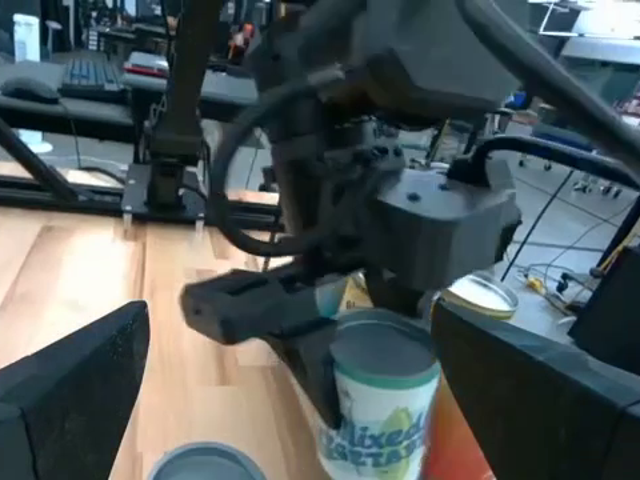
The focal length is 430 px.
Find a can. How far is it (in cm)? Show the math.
Position in the image: (383, 351)
Edges: (338, 391), (431, 405)
Apparent size = √((431 − 338)² + (405 − 391)²) = 94 px
True size ≈ 4.9 cm
Depth = focal length × true size / apparent size = 430 × 4.9 / 94 = 22.4 cm
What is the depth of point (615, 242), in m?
2.513
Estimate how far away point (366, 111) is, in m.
0.176
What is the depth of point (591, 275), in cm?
250.8
